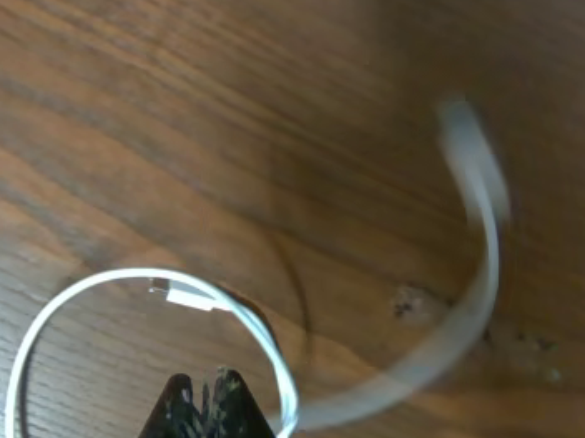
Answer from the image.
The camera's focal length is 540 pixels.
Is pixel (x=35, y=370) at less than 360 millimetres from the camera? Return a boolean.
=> true
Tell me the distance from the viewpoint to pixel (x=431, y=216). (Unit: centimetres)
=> Maybe 23.0 centimetres.
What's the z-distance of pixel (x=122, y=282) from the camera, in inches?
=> The depth is 7.6 inches.
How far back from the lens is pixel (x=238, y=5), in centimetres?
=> Looks like 20.6 centimetres.
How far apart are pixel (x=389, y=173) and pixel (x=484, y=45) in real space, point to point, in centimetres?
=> Around 6.6 centimetres, point to point.
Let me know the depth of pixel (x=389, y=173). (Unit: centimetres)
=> Depth: 22.5 centimetres.
